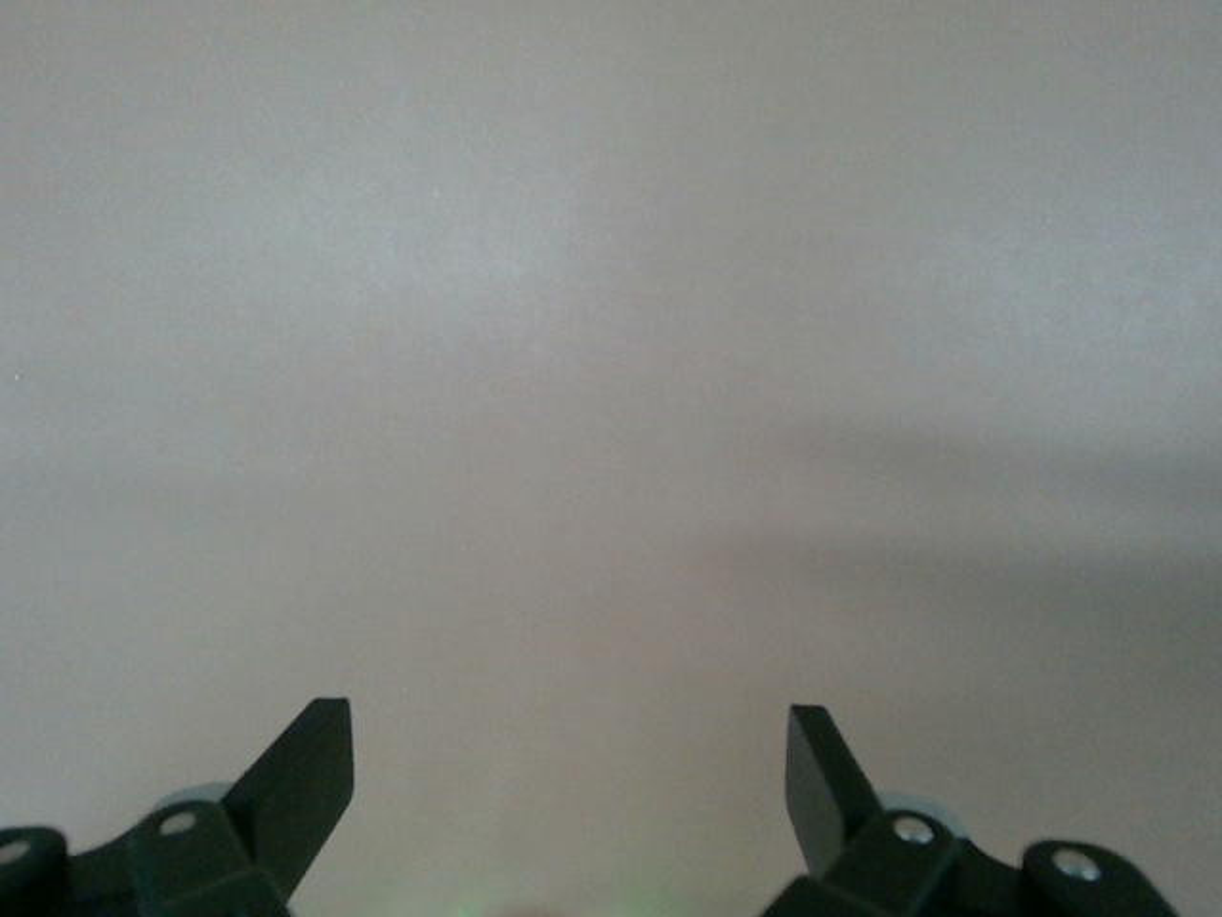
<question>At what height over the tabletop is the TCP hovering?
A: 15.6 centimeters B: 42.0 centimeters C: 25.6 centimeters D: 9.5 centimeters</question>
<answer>B</answer>
